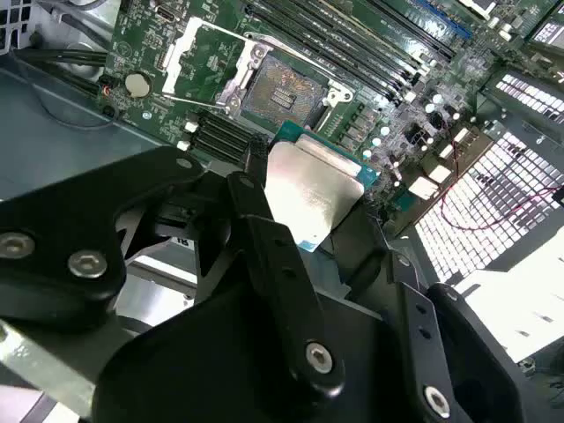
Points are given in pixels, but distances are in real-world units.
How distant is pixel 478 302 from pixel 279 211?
18.5 centimetres

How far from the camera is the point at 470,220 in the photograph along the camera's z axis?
27.3 cm

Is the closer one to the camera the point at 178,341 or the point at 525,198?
the point at 178,341

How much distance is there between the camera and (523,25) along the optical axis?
263 millimetres

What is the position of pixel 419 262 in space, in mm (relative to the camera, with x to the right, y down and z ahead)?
(122, 46, 306)

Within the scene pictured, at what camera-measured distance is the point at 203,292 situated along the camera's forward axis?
0.326ft

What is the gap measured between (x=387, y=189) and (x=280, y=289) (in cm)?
30.4

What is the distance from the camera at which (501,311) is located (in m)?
0.485

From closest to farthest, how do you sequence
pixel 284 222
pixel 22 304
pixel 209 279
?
pixel 22 304
pixel 209 279
pixel 284 222

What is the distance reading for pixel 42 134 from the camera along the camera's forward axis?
257 millimetres

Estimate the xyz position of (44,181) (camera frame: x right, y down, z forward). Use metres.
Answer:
(-0.154, -0.018, 0.227)

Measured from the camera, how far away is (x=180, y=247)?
24.4 centimetres

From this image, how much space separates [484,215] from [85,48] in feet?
1.164

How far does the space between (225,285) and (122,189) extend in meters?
0.035

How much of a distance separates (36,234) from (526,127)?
1.000 ft

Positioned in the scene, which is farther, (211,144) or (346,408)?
(211,144)

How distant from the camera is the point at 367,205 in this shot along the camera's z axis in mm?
147

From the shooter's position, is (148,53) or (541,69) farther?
(148,53)

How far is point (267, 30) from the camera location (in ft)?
0.888

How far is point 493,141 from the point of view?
0.285 meters

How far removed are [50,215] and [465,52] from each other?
312 mm

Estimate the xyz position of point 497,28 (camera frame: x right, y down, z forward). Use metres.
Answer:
(0.134, -0.112, 0.213)

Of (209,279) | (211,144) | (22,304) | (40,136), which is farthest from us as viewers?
(211,144)
